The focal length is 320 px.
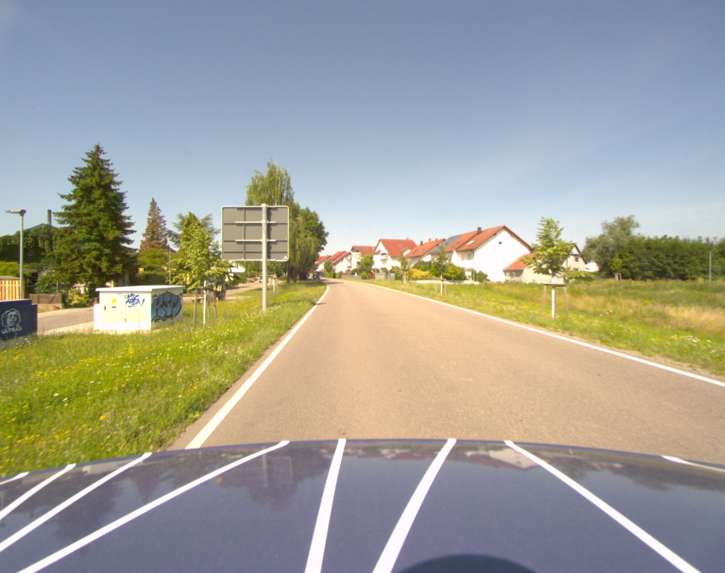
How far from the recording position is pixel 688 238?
64.6 meters

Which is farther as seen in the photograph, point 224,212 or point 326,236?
point 326,236

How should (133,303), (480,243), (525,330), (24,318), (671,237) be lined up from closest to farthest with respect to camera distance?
(525,330) → (24,318) → (133,303) → (480,243) → (671,237)

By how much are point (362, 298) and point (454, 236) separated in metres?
60.0

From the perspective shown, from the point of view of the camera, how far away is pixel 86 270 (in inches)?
1004

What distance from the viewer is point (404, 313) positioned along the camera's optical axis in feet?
44.3

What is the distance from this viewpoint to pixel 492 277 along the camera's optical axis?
60.7 m

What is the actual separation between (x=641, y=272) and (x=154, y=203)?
84.9m

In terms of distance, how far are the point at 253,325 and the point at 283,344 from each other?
7.58 ft

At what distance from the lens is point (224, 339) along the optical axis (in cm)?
764

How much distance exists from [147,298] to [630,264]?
80.6 meters

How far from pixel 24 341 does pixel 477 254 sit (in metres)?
59.5

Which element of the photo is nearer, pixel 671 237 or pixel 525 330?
pixel 525 330

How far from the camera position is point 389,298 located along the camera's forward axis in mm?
20953

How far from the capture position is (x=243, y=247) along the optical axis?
14146 mm

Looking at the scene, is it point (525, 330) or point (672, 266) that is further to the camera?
point (672, 266)

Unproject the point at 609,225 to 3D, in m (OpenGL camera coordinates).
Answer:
(55.37, 13.88, -77.01)

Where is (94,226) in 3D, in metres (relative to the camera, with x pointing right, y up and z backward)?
(-22.30, 4.97, -25.30)

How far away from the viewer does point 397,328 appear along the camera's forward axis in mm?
10068

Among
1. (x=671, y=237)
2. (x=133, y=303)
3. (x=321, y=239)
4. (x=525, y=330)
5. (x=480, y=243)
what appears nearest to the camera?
(x=525, y=330)

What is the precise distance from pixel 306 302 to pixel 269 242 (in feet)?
11.3

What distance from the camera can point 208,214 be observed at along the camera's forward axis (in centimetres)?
4994

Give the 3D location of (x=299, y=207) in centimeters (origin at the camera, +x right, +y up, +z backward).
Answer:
(-899, 1106, -4452)
